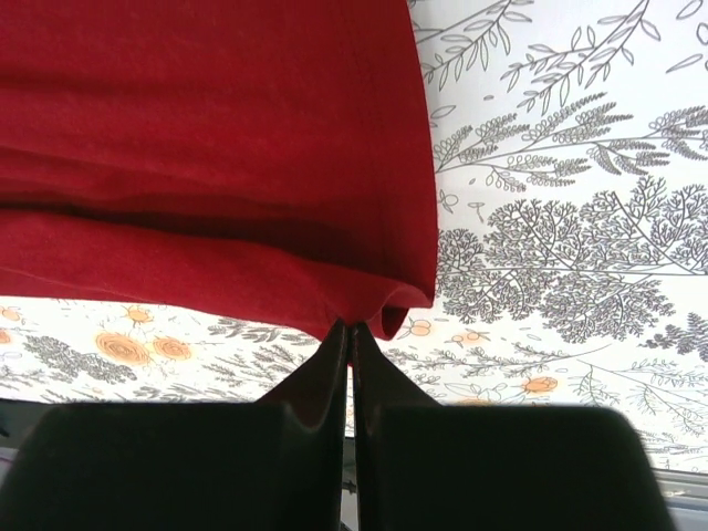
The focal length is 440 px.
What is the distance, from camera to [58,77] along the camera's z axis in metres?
0.161

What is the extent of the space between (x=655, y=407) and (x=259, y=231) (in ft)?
0.889

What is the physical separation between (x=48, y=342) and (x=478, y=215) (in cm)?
32.2

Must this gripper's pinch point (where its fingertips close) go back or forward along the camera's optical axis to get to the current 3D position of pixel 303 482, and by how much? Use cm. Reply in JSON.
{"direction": "back", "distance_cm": 9.9}

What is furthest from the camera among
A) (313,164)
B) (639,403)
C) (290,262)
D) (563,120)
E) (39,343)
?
(39,343)

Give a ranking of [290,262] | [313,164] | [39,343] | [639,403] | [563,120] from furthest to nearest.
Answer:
[39,343] > [639,403] > [290,262] > [313,164] > [563,120]

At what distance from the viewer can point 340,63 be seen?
145mm

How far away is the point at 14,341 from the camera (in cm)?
32.8

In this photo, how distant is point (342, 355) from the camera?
108mm

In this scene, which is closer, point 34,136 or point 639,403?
point 34,136

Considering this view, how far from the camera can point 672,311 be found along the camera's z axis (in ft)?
0.698

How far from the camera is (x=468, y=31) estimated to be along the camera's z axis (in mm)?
136

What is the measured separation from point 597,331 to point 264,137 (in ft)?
0.640

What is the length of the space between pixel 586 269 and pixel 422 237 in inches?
3.20

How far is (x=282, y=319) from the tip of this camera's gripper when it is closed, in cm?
7.5

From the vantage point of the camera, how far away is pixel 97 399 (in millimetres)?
388

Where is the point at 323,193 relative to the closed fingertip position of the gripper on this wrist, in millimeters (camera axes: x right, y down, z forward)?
(-11, -51, 32)

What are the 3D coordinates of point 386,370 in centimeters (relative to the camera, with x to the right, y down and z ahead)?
(0.7, 2.2, 9.7)

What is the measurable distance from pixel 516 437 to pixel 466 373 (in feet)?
0.842

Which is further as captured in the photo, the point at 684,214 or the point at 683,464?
the point at 683,464

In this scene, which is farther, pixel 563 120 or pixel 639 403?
pixel 639 403

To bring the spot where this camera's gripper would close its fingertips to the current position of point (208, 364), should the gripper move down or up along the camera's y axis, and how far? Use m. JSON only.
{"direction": "down", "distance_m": 0.049}

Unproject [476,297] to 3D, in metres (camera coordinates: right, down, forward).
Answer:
(0.063, 0.014, 0.224)

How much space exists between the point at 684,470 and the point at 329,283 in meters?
0.343

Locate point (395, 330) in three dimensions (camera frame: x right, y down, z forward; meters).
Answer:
(0.021, 0.031, 0.226)

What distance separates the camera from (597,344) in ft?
0.783

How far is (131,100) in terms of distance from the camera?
6.36 inches
